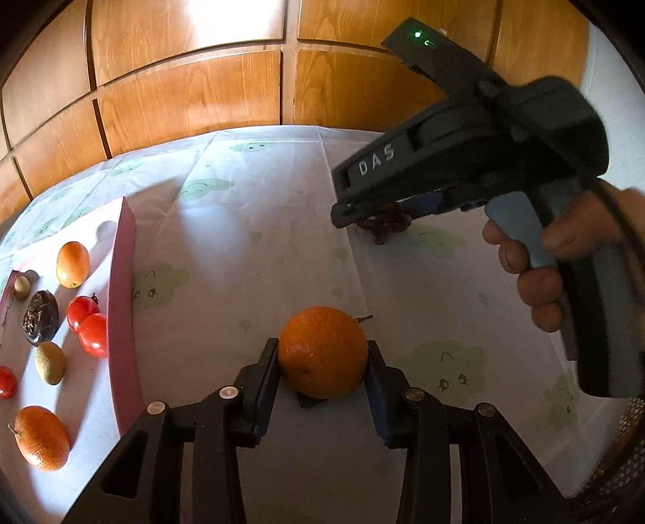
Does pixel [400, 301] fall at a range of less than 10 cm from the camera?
Nope.
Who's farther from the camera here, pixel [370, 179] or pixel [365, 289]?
Pixel [365, 289].
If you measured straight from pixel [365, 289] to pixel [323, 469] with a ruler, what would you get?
~10.9 cm.
